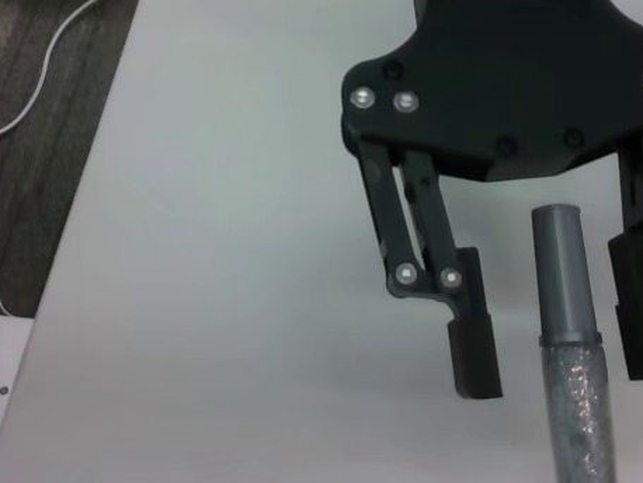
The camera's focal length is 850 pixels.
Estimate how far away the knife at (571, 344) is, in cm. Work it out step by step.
Actual span ≈ 1.3 cm
Opposite edges: (540, 348), (600, 342)
Apparent span = √((600 - 540)² + (348 - 342)²) = 60 px
Depth = focal length × actual span / apparent span = 850 × 1.3 / 60 = 18.4 cm
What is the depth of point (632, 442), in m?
0.265
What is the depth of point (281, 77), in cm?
33.4
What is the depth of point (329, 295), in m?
0.287
